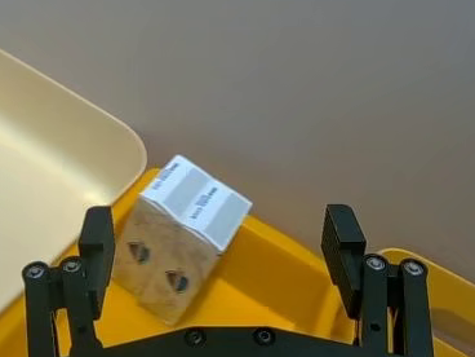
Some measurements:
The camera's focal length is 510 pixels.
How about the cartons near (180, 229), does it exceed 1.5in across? Yep
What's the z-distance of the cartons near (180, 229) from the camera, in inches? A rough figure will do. 14in
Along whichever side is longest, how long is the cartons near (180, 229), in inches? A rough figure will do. 4in
